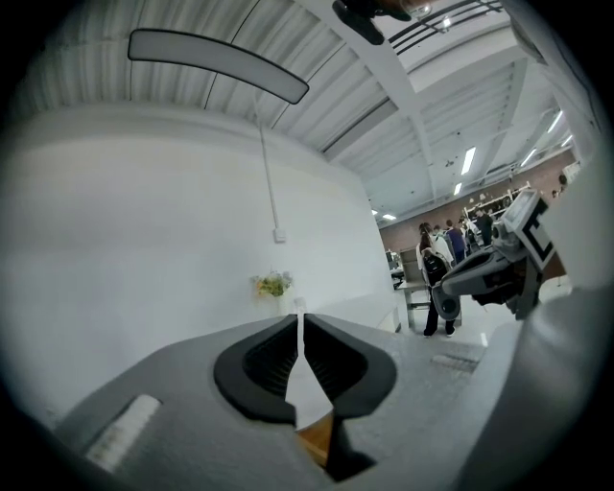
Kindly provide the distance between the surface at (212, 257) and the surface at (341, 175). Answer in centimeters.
204.6 cm.
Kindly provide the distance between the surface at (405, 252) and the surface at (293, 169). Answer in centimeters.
238.2 cm.
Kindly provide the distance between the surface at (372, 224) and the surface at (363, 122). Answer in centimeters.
154.6 cm.
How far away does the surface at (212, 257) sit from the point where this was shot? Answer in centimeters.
69.9 cm.
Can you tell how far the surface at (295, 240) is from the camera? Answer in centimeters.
110.7 cm.
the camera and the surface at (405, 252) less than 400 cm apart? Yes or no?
Yes.
